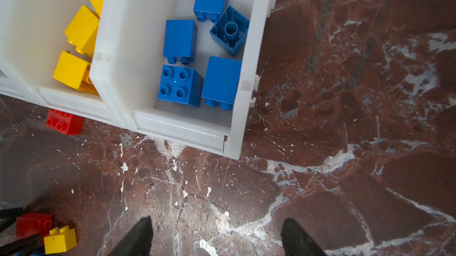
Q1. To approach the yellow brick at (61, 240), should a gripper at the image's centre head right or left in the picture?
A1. left

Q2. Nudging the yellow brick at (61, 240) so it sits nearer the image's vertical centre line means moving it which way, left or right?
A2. right

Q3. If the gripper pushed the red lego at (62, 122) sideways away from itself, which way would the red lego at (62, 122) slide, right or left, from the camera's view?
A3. left

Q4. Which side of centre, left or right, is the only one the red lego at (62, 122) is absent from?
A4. right

